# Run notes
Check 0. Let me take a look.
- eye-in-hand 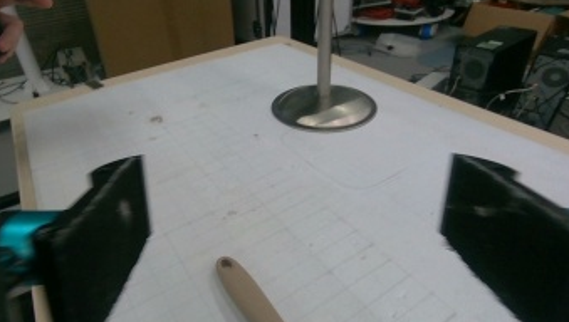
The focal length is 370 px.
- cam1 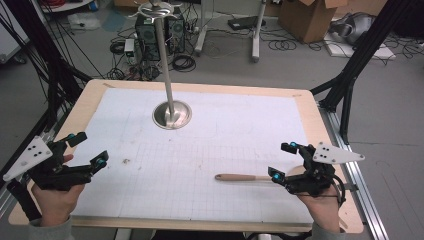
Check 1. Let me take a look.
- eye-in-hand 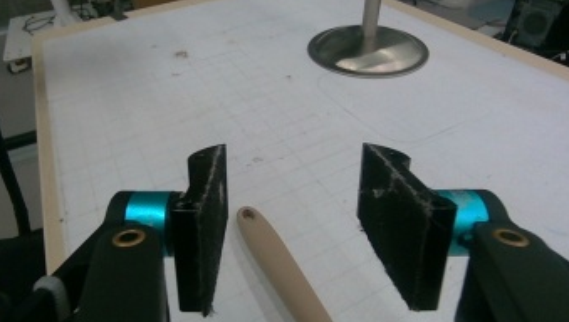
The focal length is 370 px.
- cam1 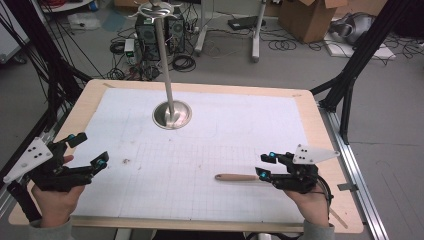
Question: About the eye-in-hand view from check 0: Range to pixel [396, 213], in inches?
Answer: 14 inches

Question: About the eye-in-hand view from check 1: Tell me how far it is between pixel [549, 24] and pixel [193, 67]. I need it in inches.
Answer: 60 inches

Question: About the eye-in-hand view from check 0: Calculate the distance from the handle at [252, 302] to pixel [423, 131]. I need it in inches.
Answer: 12 inches

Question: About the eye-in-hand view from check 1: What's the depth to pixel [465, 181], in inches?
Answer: 12 inches

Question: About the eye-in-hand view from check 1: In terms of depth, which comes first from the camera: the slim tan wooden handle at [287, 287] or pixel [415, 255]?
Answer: pixel [415, 255]

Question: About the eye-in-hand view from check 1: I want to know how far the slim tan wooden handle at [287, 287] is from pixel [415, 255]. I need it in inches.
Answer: 6 inches

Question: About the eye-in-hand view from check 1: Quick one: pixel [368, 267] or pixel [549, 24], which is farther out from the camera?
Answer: pixel [549, 24]

